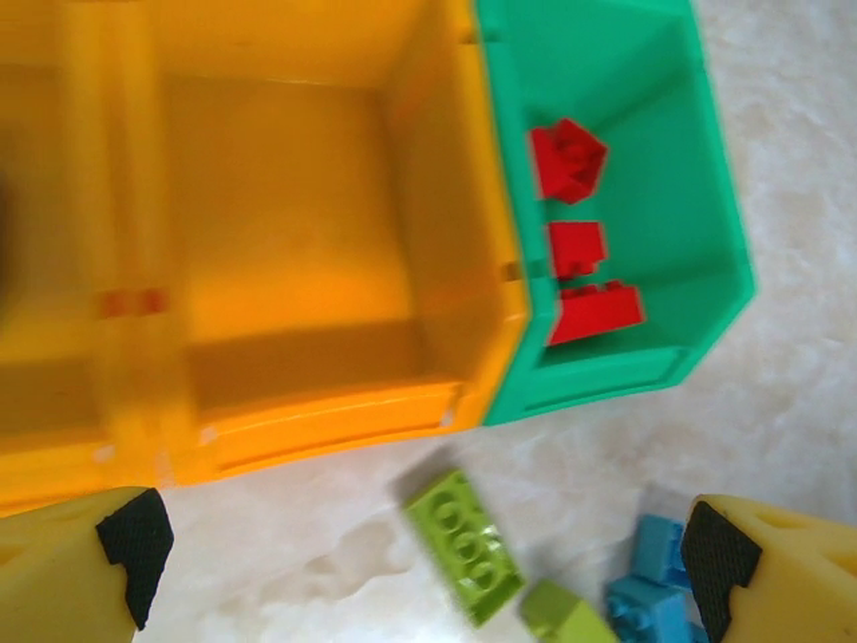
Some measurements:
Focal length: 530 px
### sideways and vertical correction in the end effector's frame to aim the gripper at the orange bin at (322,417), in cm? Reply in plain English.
In the end effector's frame, pointing the fingers straight at the orange bin at (322,417) calls for a shift of 3.6 centimetres left and 3.9 centimetres down.

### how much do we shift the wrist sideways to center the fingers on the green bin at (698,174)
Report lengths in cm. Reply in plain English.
Looks like 12.6 centimetres right.

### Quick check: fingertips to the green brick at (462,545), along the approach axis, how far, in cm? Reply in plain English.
10.0 centimetres ahead.

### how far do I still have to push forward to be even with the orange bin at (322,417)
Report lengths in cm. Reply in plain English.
Something like 8.4 centimetres.

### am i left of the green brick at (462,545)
Yes.

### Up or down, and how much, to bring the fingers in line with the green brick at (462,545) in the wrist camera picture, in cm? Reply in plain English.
Should be 12.1 centimetres down.

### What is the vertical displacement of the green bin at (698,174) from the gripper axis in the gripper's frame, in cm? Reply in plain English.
Go 2.9 centimetres up.

